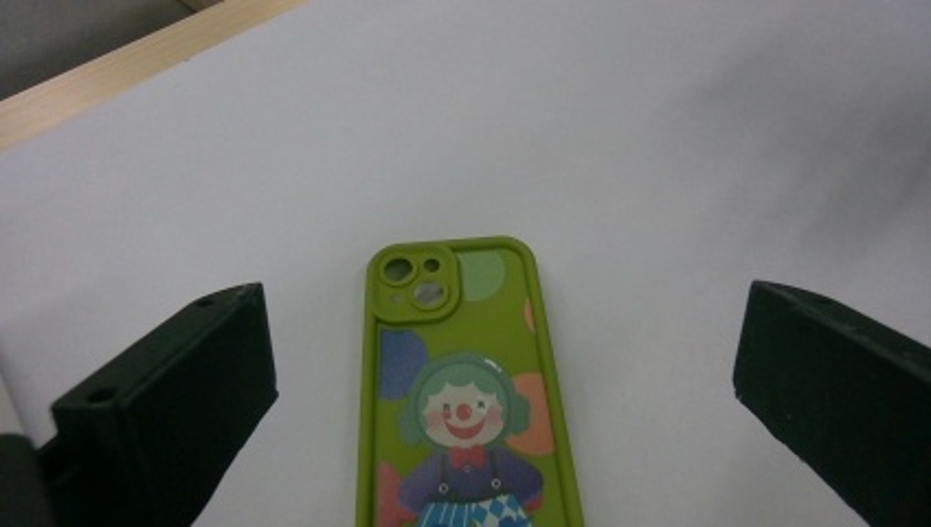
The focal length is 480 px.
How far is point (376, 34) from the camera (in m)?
0.353
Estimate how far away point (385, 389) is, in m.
0.185
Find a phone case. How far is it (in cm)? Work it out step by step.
Pixel: (464, 438)
Edges: (363, 382), (556, 382)
Apparent span = 556 − 363 = 193 px
True span ≈ 7.5 cm
Distance from the camera = focal length × true span / apparent span = 480 × 7.5 / 193 = 18.7 cm
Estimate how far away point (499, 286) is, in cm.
21.0
